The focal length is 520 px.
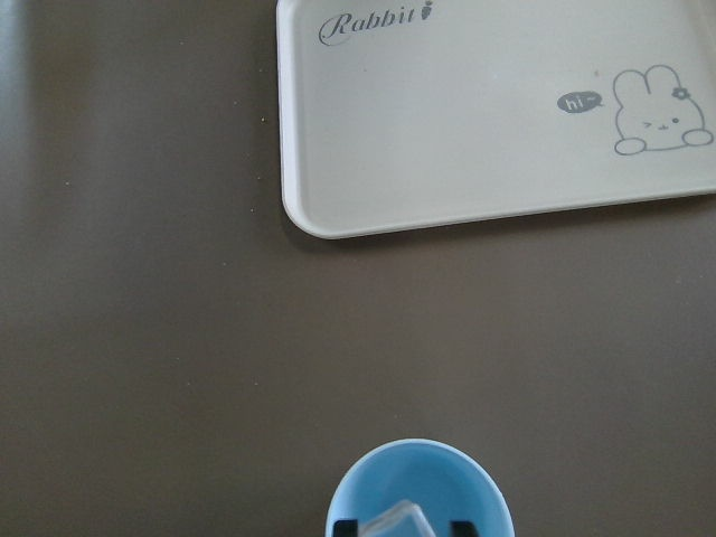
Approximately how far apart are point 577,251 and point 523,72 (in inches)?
5.27

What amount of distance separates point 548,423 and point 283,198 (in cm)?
21.1

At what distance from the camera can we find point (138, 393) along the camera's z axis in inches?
12.86

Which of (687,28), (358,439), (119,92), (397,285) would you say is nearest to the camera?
(358,439)

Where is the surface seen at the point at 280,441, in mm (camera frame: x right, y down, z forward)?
(-47, 103, 306)

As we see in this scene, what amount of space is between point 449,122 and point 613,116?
0.350 feet

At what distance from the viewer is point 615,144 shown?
13.14 inches

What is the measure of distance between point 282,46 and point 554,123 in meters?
0.20

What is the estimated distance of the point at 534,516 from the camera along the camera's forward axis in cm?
27.7

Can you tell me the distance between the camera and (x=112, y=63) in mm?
412

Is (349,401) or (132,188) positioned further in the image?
(132,188)

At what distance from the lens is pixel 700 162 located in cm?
32.3

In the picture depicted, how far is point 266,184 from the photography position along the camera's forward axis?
1.181 feet

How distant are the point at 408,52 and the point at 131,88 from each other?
0.21 meters

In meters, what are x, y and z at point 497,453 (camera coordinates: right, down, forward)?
(0.077, 0.104, 0.289)

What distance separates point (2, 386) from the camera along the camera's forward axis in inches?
13.41

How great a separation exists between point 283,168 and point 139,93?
14.5 cm

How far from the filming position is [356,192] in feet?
1.14

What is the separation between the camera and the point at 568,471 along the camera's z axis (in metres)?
0.28

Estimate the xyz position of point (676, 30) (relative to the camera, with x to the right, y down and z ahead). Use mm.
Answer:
(217, -162, 353)

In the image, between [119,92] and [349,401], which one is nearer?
[349,401]

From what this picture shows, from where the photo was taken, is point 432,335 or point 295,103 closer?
point 432,335

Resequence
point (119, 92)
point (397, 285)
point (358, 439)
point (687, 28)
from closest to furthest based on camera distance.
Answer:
point (358, 439) → point (397, 285) → point (687, 28) → point (119, 92)
